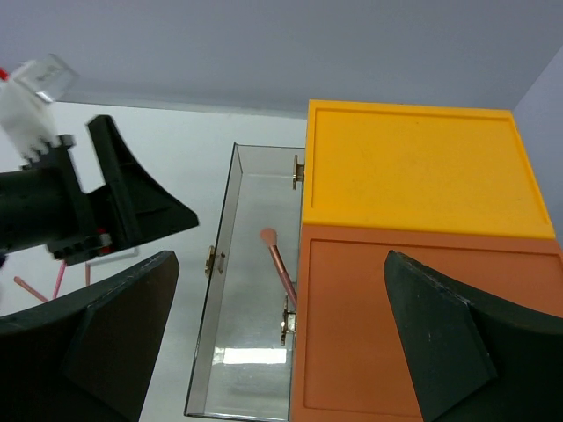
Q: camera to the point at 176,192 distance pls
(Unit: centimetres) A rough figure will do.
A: Approximately 61 centimetres.
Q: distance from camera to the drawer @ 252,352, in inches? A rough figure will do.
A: It's roughly 19 inches from the lens.
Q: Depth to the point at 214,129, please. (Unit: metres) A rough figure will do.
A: I'd say 0.69 metres.
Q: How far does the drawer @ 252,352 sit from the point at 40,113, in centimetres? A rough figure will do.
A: Somewhere around 38 centimetres.
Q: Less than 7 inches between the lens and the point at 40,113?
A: No.
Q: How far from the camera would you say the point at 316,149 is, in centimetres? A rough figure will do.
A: Maybe 36 centimetres.
